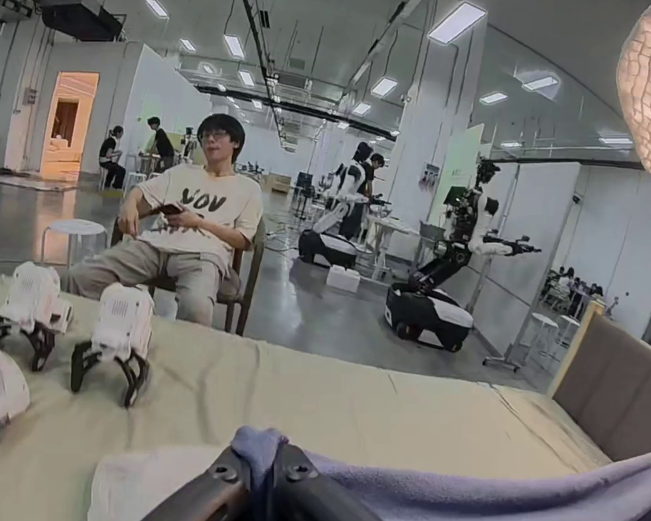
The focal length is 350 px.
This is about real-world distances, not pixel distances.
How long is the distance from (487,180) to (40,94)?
7602 millimetres

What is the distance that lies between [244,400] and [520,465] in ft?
2.196

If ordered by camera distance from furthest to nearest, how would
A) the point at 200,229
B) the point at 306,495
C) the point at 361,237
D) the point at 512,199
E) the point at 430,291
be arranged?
1. the point at 361,237
2. the point at 512,199
3. the point at 430,291
4. the point at 200,229
5. the point at 306,495

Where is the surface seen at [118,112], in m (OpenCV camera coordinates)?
(-3.738, -2.907, 5.504)

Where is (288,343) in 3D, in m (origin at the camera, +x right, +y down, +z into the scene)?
(-0.219, 0.499, 2.073)

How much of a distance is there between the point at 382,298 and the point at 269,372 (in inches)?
116.11

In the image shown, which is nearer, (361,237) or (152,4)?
(361,237)

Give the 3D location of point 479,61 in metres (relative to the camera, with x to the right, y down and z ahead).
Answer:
(2.871, -3.577, 5.444)

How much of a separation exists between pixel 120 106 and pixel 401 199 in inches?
210.95

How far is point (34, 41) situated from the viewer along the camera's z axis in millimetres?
4340

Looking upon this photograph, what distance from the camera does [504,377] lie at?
8.327 feet

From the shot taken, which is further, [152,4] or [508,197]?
[152,4]

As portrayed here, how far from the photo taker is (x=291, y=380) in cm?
77.9

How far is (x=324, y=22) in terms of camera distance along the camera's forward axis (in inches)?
238.79

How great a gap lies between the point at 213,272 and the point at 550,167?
9.850 ft

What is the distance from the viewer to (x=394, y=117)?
692.5 centimetres

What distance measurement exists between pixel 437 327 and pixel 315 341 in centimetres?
99.8

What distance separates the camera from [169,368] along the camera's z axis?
0.660 m

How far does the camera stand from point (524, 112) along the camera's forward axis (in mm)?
6600

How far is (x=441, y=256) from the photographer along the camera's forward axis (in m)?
2.748

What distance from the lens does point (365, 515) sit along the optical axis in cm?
6.6

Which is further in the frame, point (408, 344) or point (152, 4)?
point (152, 4)

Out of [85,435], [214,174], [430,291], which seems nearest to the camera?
[85,435]
